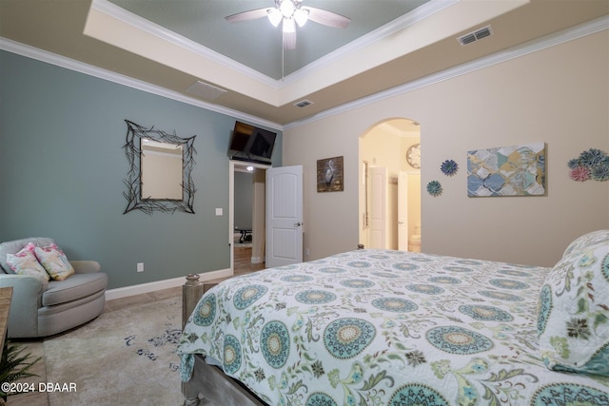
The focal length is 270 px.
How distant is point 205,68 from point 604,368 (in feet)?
13.4

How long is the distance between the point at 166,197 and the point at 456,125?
3.95 meters

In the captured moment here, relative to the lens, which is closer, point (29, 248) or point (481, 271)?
point (481, 271)

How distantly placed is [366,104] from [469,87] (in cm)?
138

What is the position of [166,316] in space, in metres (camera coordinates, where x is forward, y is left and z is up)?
(2.84, 1.45, -1.20)

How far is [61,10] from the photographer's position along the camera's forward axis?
2.31 meters

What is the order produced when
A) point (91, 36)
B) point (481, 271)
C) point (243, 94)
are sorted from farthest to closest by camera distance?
point (243, 94) → point (91, 36) → point (481, 271)

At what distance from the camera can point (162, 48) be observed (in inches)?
123

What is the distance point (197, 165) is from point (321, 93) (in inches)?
85.7

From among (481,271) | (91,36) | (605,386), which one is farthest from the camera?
(91,36)

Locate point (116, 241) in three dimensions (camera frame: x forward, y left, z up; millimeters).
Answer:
(3410, 2386, -483)

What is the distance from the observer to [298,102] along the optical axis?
4207mm

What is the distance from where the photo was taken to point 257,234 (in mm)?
5809

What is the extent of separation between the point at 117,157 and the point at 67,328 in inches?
79.5

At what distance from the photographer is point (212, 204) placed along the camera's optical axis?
4.35 meters

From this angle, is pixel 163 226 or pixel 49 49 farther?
pixel 163 226

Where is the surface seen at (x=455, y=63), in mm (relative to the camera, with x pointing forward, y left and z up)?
(3115, -1749, 1622)

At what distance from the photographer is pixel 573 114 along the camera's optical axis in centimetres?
256

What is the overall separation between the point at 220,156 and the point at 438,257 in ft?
11.7

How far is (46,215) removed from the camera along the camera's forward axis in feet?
9.62

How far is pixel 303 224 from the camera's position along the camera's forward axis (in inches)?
189

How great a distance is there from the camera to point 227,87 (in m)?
3.73

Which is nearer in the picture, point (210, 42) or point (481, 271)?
point (481, 271)
